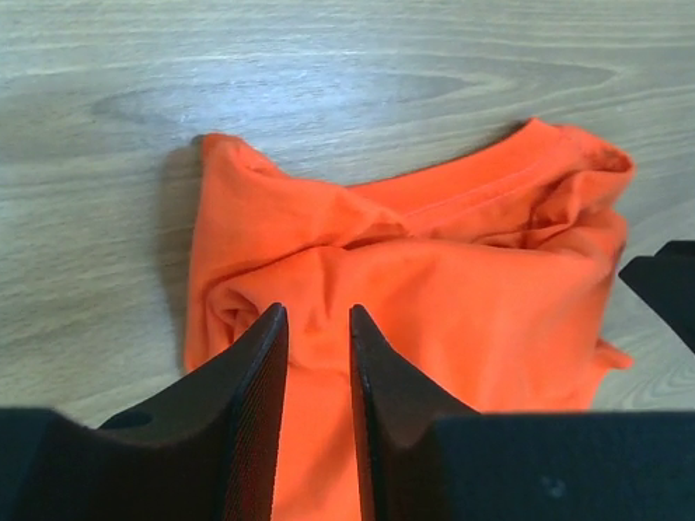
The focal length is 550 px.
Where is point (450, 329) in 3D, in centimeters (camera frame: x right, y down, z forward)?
(3.9, 2.6, 21.1)

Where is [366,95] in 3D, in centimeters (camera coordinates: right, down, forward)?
(0.8, -6.7, 22.1)

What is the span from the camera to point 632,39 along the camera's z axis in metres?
0.299

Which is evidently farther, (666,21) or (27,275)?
(666,21)

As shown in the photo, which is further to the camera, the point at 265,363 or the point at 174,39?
the point at 174,39

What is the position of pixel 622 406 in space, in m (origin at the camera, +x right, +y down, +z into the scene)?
(0.178, 0.094, 0.357)

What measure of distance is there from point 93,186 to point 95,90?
3.1 centimetres

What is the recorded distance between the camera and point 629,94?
306 mm

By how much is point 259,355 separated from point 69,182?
106 mm

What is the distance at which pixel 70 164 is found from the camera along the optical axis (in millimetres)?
171

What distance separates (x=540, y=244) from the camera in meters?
0.256

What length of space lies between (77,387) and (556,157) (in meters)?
0.227

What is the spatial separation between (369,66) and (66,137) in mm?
116

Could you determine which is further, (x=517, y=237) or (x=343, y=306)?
(x=517, y=237)

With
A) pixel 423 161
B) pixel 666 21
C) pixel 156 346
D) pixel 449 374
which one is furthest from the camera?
pixel 666 21

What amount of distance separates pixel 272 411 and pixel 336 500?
0.117 metres

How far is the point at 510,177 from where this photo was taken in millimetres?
254

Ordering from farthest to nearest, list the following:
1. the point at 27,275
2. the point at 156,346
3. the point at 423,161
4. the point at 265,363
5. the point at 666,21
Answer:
the point at 666,21
the point at 423,161
the point at 156,346
the point at 27,275
the point at 265,363

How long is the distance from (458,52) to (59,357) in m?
0.200

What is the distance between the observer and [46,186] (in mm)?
168

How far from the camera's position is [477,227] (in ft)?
0.833

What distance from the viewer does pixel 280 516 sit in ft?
0.672

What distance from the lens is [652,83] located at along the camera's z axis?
315 mm
